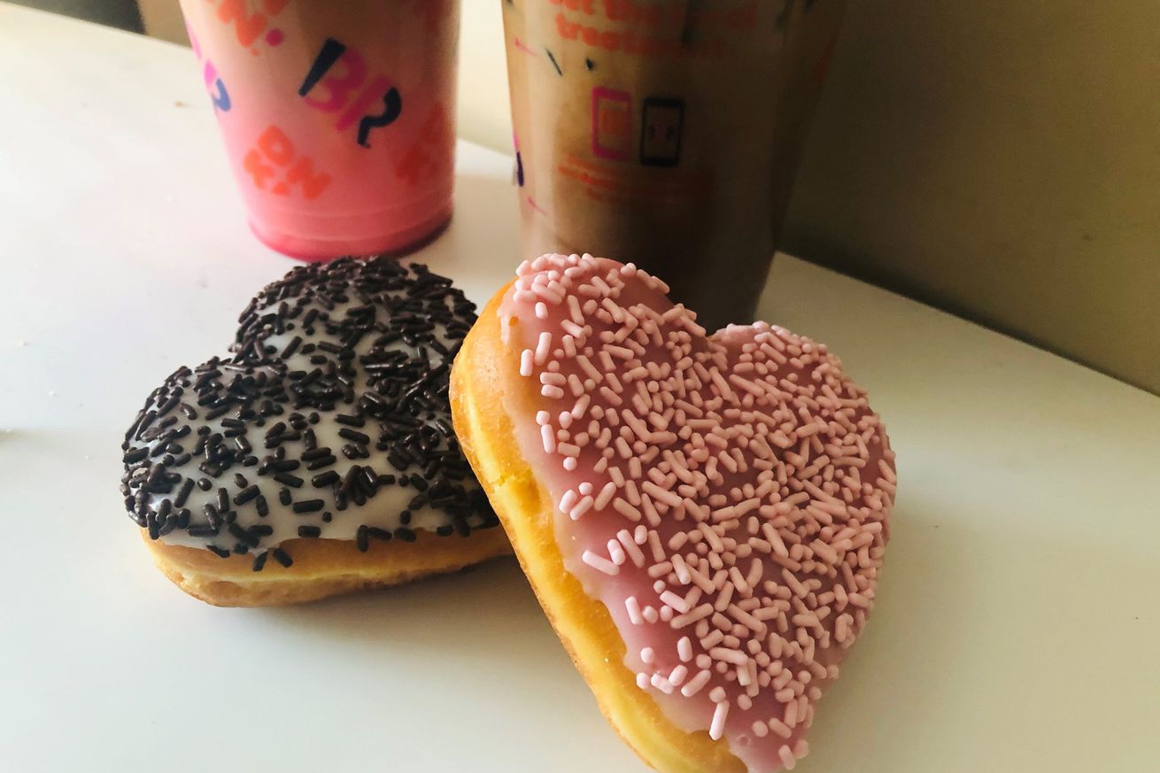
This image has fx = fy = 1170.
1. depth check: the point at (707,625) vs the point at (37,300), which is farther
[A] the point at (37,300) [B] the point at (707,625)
A
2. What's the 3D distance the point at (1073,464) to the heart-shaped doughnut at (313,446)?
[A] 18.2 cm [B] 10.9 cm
A
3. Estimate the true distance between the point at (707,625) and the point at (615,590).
1.8 cm.
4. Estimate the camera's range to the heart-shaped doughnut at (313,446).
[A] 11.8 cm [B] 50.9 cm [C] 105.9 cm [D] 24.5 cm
D
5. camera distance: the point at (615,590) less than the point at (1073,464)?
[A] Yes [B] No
A
